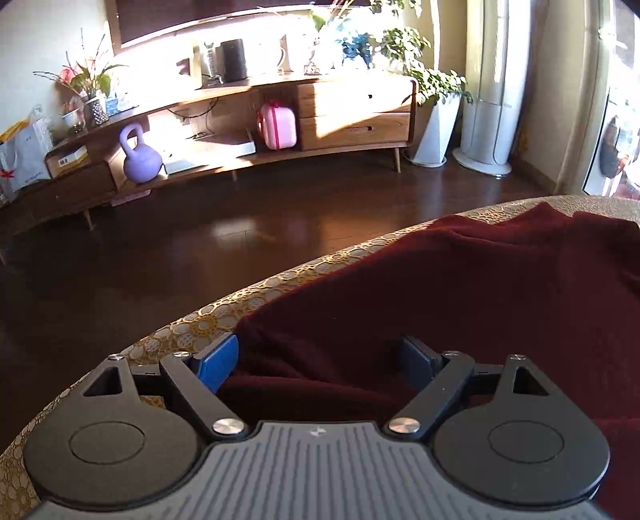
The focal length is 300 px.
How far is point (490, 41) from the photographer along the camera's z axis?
937 millimetres

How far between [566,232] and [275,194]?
3.947 feet

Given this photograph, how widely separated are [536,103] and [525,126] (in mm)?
173

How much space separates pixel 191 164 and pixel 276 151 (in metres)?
0.39

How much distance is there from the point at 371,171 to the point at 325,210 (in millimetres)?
402

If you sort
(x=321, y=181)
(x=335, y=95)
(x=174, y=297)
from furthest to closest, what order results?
(x=321, y=181) > (x=335, y=95) > (x=174, y=297)

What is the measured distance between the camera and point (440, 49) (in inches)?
43.37

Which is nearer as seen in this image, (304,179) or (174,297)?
(174,297)

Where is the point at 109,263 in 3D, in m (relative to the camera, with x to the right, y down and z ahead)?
(-0.858, -0.014, 1.029)

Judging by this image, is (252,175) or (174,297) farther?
(252,175)

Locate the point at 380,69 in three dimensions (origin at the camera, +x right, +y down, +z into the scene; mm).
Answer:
(308, -949, 1200)

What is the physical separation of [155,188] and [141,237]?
1.474 feet

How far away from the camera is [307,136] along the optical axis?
46.24 inches

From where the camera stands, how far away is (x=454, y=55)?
1.12m

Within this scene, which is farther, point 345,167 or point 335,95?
point 345,167

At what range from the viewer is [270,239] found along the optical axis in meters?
1.08

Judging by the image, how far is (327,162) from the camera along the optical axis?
1.49 m

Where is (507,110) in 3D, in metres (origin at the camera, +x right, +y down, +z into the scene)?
(0.974, -0.796, 1.149)

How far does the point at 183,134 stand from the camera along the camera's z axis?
1317mm

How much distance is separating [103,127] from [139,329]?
34.07 inches

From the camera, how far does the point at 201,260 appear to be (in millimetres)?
1014

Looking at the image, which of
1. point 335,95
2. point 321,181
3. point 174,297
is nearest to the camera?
point 174,297

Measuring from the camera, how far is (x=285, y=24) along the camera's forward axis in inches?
40.99
